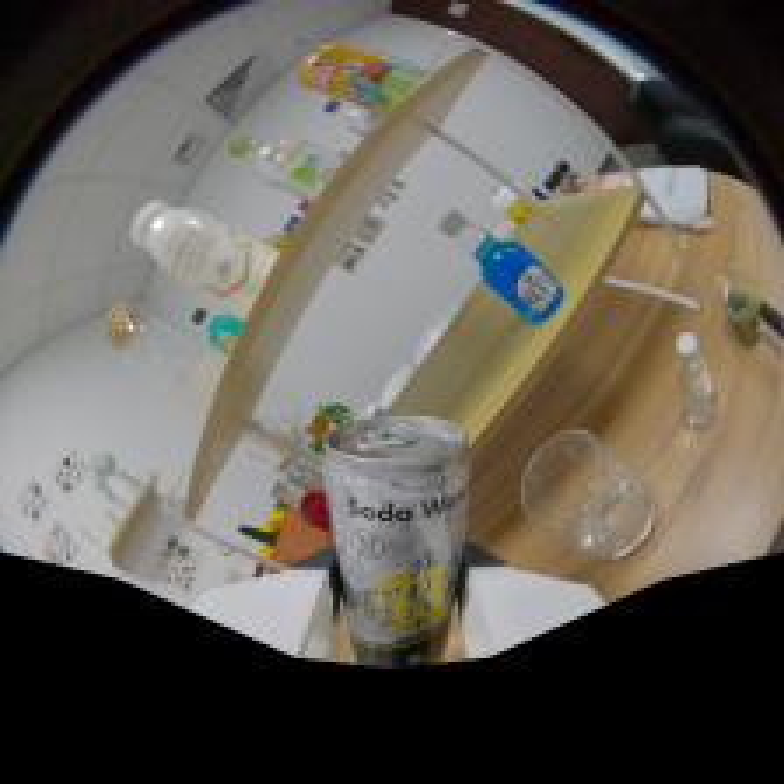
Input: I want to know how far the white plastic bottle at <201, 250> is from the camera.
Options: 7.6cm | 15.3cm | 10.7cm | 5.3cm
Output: 15.3cm
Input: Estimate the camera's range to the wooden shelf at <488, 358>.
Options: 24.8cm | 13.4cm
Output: 24.8cm
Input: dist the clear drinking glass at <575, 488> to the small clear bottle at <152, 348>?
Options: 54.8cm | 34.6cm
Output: 34.6cm
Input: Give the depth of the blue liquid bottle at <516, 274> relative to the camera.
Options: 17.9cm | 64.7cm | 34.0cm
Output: 17.9cm
